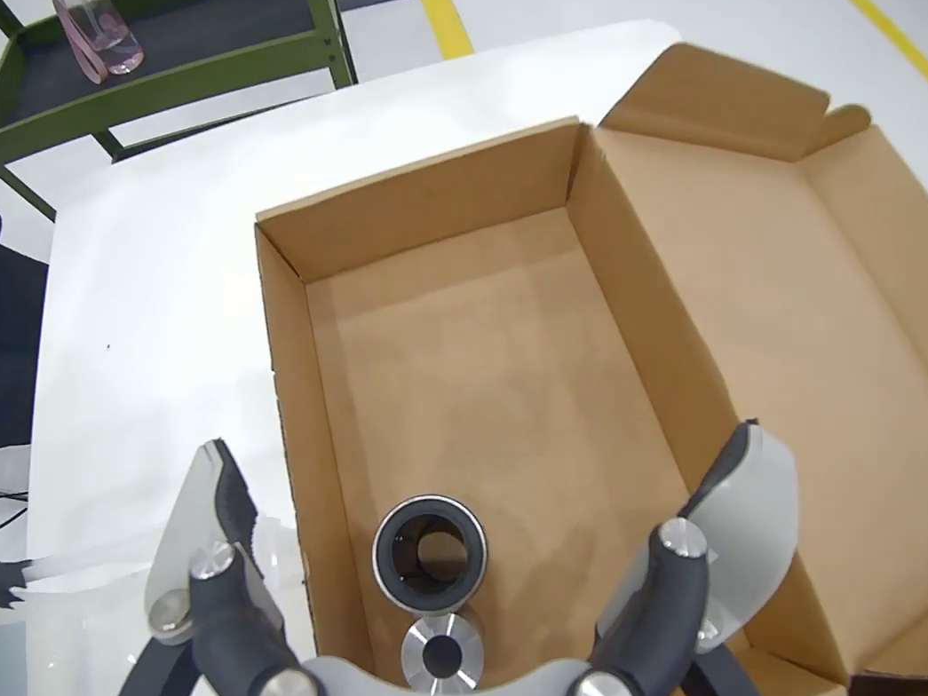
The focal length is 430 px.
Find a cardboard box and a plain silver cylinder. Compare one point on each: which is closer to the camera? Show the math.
Cardboard box: pixel (536, 327), depth ≈ 27.9 cm
Plain silver cylinder: pixel (454, 633), depth ≈ 19.2 cm
Comparison: 19.2 < 27.9
Closer: plain silver cylinder
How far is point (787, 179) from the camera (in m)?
0.29
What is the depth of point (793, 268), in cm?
24.9
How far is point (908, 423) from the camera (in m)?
0.23
